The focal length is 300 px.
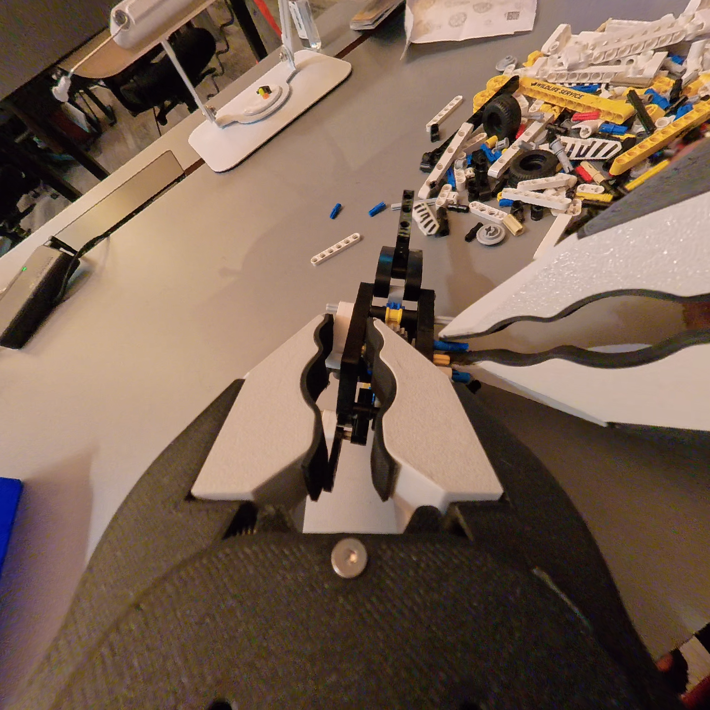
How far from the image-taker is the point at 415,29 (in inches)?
13.17

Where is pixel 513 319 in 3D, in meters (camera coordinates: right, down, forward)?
(0.059, -0.013, 0.111)

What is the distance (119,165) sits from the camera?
7.956 feet

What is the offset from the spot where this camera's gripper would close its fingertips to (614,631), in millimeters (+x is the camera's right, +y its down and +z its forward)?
(40, 57, -107)

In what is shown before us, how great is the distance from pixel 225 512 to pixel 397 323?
11.5 centimetres

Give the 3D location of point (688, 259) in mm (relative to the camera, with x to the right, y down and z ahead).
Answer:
(87, -25, 78)

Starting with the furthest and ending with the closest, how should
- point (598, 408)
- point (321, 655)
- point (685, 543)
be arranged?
point (685, 543) > point (598, 408) > point (321, 655)

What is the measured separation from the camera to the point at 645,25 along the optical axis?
8.87 inches

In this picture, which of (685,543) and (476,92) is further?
(476,92)

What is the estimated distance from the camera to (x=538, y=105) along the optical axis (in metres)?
0.24

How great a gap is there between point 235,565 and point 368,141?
370 millimetres

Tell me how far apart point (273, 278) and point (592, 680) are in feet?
0.92

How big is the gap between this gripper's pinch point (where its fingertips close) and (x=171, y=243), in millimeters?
315

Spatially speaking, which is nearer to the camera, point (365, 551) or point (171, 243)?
point (365, 551)

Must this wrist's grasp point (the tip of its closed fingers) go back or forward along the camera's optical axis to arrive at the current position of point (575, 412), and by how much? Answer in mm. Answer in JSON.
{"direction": "back", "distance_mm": 49}

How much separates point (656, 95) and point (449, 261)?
183mm

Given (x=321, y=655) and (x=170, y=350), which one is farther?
(x=170, y=350)

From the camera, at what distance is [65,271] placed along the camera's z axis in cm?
37.1

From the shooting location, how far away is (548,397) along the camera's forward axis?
10.7 centimetres

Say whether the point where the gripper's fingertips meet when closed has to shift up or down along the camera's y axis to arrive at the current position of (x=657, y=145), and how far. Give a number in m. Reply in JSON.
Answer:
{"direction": "up", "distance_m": 0.118}

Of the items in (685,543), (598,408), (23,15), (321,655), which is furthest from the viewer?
(23,15)

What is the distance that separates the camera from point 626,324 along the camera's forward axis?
166 millimetres

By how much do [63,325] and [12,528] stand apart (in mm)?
215

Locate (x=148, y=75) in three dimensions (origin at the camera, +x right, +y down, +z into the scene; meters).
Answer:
(-1.027, -1.392, 1.482)

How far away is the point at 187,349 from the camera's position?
268 mm

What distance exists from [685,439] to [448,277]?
0.508 feet

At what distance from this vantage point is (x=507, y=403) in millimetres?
168
